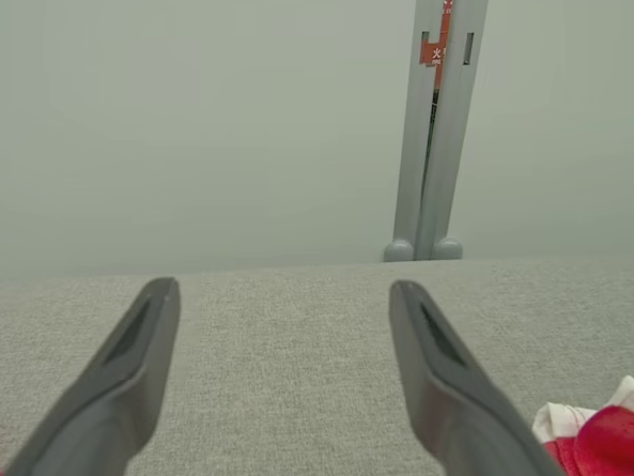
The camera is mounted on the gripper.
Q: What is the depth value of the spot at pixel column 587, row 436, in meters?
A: Depth: 0.219 m.
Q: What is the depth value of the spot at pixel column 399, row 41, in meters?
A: Depth: 0.606 m.
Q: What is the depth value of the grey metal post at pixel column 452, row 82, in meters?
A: Depth: 0.637 m.
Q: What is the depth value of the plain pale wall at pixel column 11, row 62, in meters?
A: Depth: 0.561 m.
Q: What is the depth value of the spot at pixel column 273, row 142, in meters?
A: Depth: 0.638 m.
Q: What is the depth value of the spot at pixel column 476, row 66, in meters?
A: Depth: 0.632 m.
